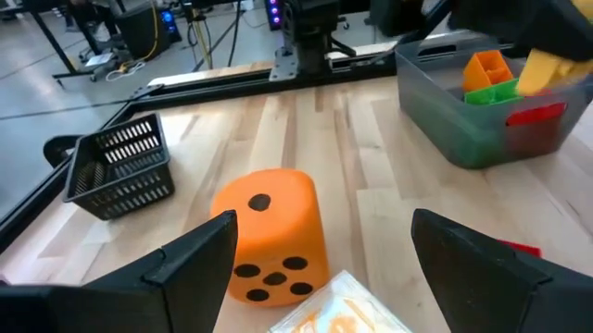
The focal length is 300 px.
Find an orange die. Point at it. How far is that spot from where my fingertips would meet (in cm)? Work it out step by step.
Where the fingertips would meet: at (327, 221), depth ≈ 11.0 cm
Orange die: at (273, 230), depth ≈ 19.4 cm
Ahead = object depth - fingertip depth = 19.4 - 11.0 = 8.4 cm
Right of the fingertips ≈ -2.7 cm
Down from the fingertips ≈ 2.1 cm
Distance = sqrt(ahead^2 + right^2 + down^2) = sqrt(8.4^2 + (-2.7)^2 + 2.1^2) = 9.1 cm
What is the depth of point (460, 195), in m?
0.293
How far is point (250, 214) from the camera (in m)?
0.210
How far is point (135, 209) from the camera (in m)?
0.355
